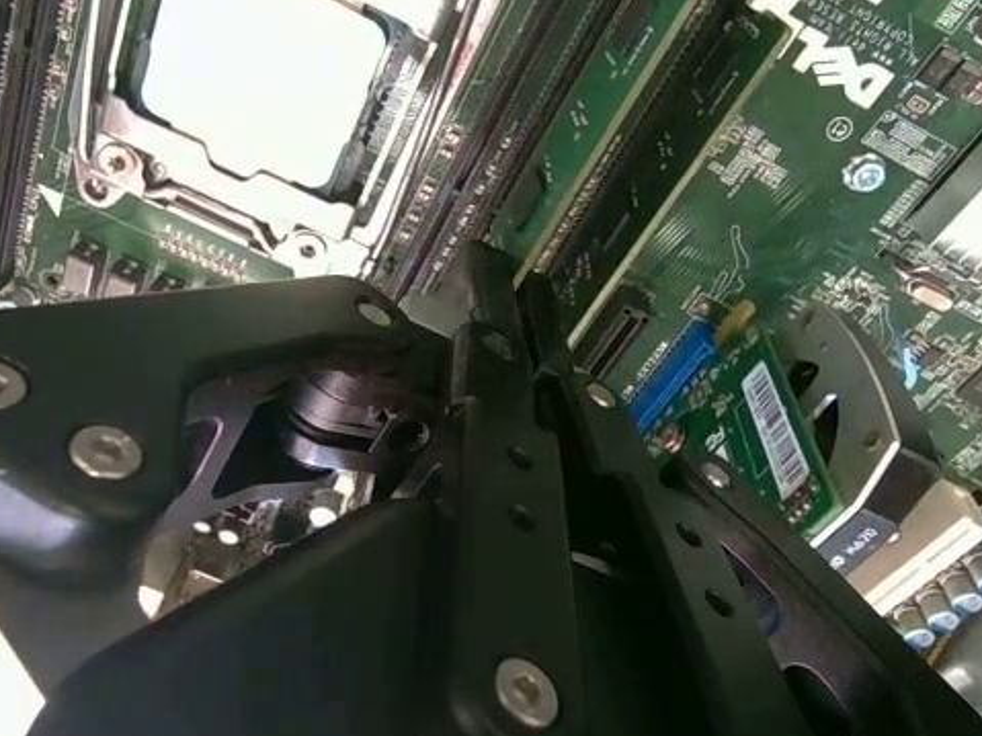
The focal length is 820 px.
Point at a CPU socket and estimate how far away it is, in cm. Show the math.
Pixel: (290, 21)
Edges: (87, 38), (464, 79)
Apparent size = √((464 − 87)² + (79 − 38)²) = 379 px
Actual size ≈ 7.9 cm
Distance = focal length × actual size ÷ apparent size = 820 × 7.9 ÷ 379 = 17.1 cm
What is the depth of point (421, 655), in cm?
7.1
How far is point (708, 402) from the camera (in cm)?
17.6
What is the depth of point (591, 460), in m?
0.112
